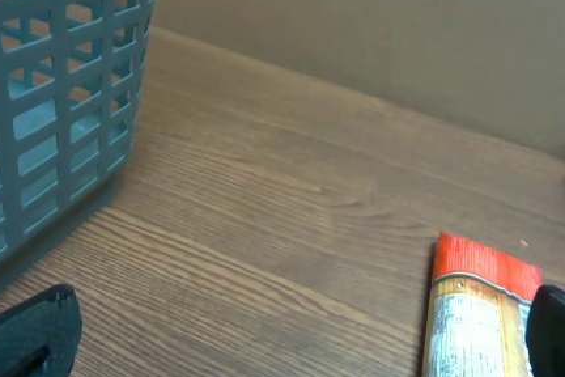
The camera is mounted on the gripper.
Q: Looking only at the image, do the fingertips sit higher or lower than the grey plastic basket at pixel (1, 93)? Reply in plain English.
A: The fingertips are lower in the image.
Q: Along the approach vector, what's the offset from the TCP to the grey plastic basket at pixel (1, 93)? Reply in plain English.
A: I'd say 10.4 cm.
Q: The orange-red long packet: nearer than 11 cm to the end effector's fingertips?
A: no
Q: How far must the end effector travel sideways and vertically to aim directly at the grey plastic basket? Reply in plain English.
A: 12.6 cm left and 1.8 cm up, then it's aligned.
